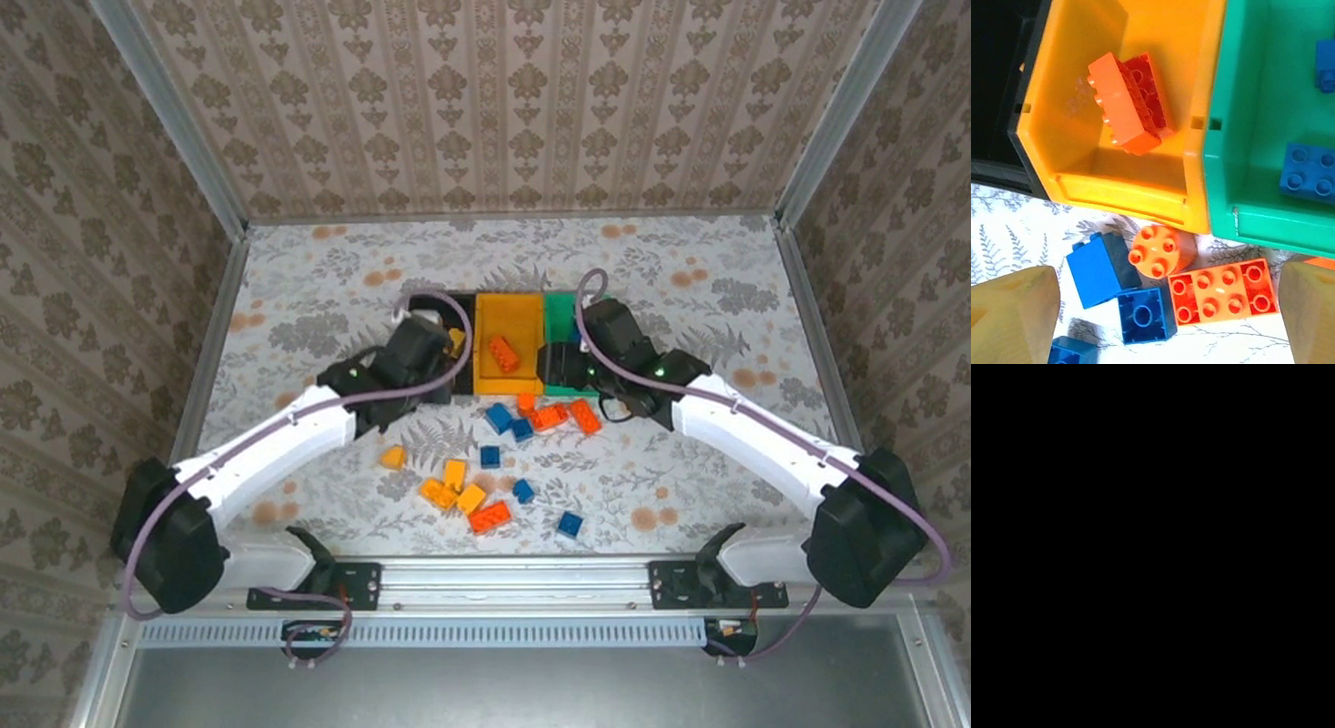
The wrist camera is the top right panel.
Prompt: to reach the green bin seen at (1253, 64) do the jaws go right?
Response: yes

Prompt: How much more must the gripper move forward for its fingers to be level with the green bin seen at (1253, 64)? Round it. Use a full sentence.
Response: Measured along the approach axis, the fingertips are short of the green bin seen at (1253, 64) by 0.15 m.

